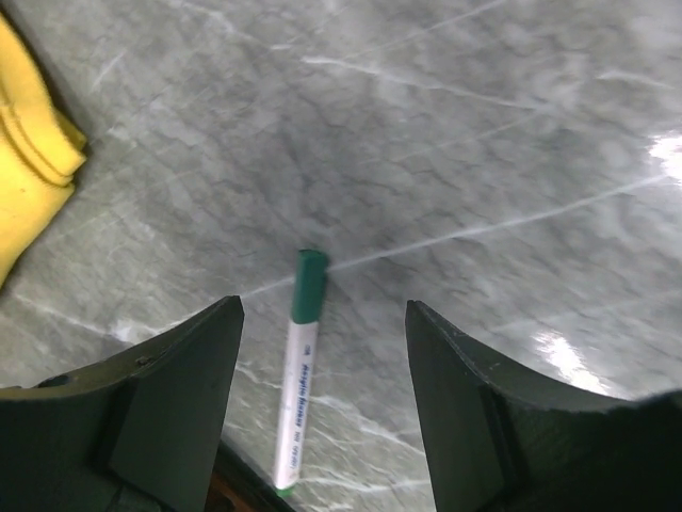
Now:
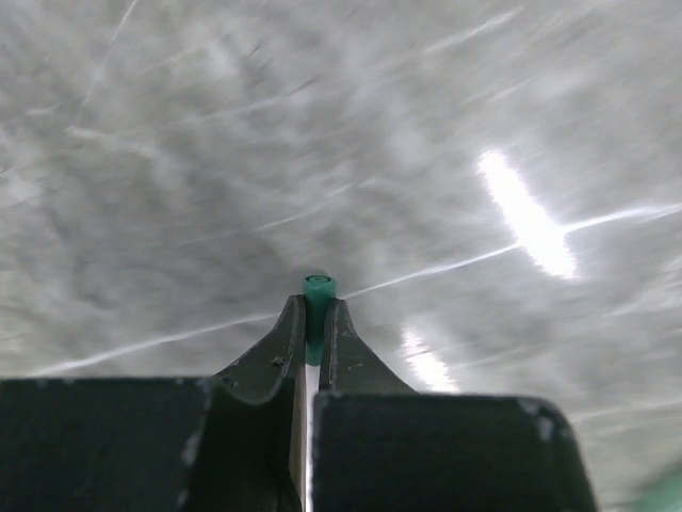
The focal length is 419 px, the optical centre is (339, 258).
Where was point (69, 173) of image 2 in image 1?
[302, 99]
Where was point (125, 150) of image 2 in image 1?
[351, 72]
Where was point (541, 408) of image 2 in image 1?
on the gripper
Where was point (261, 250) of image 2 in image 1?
[481, 158]
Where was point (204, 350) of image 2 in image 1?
[417, 265]
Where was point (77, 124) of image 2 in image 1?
[310, 53]
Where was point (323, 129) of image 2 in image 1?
[554, 22]
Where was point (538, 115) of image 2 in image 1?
out of view
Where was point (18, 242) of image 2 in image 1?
[257, 167]
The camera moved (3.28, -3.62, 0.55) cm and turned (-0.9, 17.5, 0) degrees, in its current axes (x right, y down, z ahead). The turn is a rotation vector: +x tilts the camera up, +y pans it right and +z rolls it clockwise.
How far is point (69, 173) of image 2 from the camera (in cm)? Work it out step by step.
Same point in image 1: (302, 99)
Lens distortion: small
With the camera's turn undone = (302, 99) rotated by (0.9, -17.5, 0) degrees = (164, 78)
Disparity in x = 164 - 69 = 95 px
Pixels from centre = 164 - 339 = -175 px
Depth = (focal length * move right - pixels from centre * move ahead) / disparity = (419 * 3.28 - (-175) * 0.55) / 95 = (1374.32 - (-96.25)) / 95 = 1470.57 / 95 = 15.5 cm
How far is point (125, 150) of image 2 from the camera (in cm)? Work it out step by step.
Same point in image 1: (351, 72)
Lens distortion: small
With the camera's turn undone = (351, 72) rotated by (0.9, -17.5, 0) degrees = (220, 57)
Disparity in x = 220 - 125 = 95 px
Pixels from centre = 220 - 339 = -119 px
Depth = (focal length * move right - pixels from centre * move ahead) / disparity = (419 * 3.28 - (-119) * 0.55) / 95 = (1374.32 - (-65.45)) / 95 = 1439.77 / 95 = 15.2 cm
